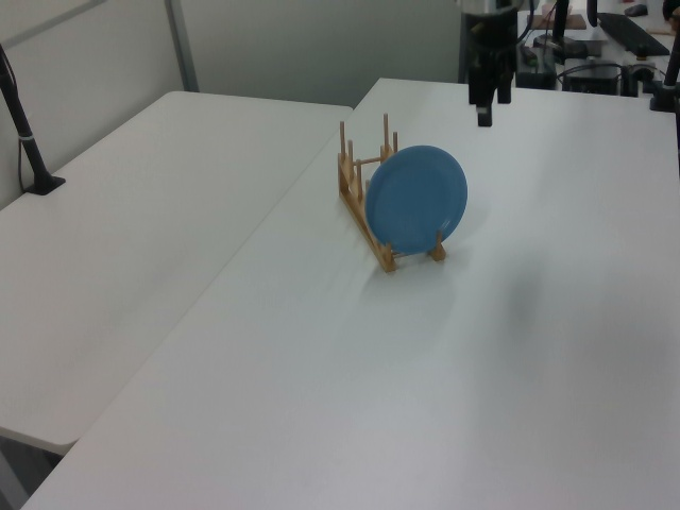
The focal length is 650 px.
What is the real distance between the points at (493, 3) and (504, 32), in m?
0.048
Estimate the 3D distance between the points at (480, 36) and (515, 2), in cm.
6.5
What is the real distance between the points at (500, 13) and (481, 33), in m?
0.037
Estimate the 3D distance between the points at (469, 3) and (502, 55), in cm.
10.8
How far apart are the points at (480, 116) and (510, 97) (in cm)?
10.2
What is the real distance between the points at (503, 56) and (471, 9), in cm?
10.5
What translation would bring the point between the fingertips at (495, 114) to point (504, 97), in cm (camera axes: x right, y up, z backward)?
1.9, 3.3, -2.2
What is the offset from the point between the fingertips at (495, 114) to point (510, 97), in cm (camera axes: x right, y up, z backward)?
2.9, 3.2, -1.7
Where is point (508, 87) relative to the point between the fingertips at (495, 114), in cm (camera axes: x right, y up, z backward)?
2.3, 4.6, -0.9
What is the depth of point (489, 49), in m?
0.960
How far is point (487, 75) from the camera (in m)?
0.959
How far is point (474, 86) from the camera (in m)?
0.968
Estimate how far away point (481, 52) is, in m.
0.968
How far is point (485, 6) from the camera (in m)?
0.921
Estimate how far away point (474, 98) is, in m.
0.984
